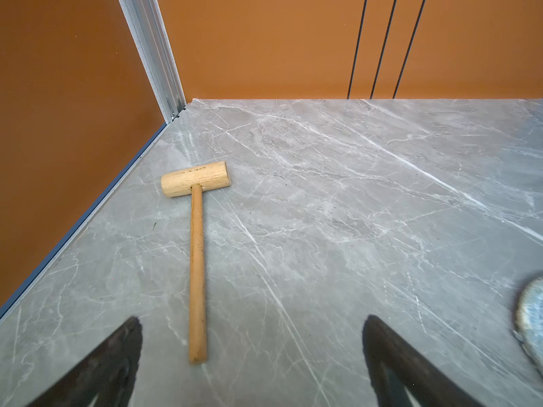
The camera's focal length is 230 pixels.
How far is it from point (481, 226) over to point (168, 161)? In m, please. Just the number.
0.343

What's the depth of point (168, 161) in this frame? In m, please. Just the number.
0.304

Estimate depth: point (279, 122). In m, please. Just the number.
0.352

Between point (465, 170) and point (237, 362), which is at greater depth?
point (465, 170)

Guess how far point (521, 118) is from the lens. In m, please. Just the number.
0.321

Camera distance of point (481, 226)? In m, please. Just the number.
0.214

How far apart are point (521, 118) and point (465, 170) in real space, point to point? In m, please. Just the number.
0.146

Point (212, 374): more than 0.06 meters from the lens or not?
yes

